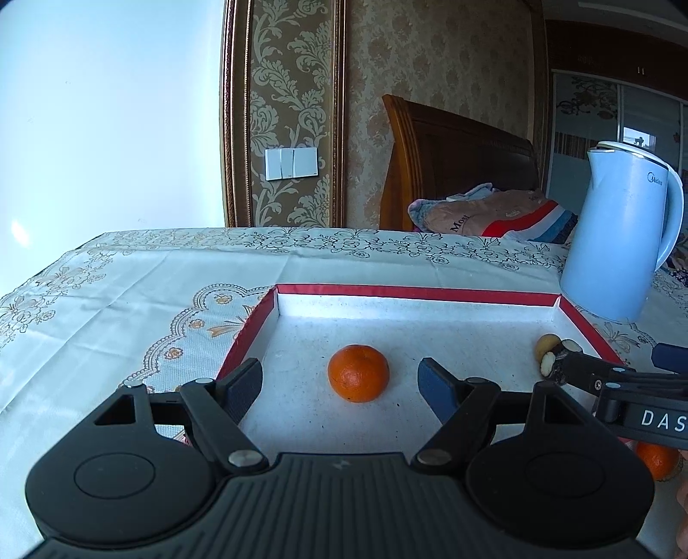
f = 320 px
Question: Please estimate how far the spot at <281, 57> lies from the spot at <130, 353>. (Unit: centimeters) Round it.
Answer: 86 cm.

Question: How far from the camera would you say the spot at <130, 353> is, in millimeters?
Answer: 254 mm.

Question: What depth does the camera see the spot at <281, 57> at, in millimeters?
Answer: 735 mm.

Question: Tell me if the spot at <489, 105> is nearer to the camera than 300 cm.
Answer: Yes.

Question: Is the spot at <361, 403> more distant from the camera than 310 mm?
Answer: No.

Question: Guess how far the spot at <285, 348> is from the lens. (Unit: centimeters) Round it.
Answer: 28 cm.

